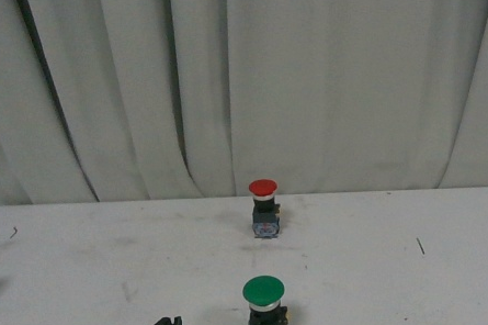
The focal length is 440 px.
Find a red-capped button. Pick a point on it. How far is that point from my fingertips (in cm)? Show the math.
Where the fingertips would meet: pixel (336, 319), depth ≈ 10.0 cm
Red-capped button: pixel (261, 188), depth ≈ 58.3 cm
Ahead = object depth - fingertip depth = 58.3 - 10.0 = 48.3 cm
Right of the fingertips ≈ -6.3 cm
Down from the fingertips ≈ -6.7 cm
Total distance = √(ahead² + right² + down²) = √(48.3² + (-6.3)² + (-6.7)²) = 49.2 cm
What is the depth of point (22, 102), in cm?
60.5
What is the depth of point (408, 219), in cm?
64.2
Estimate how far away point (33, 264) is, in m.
0.576
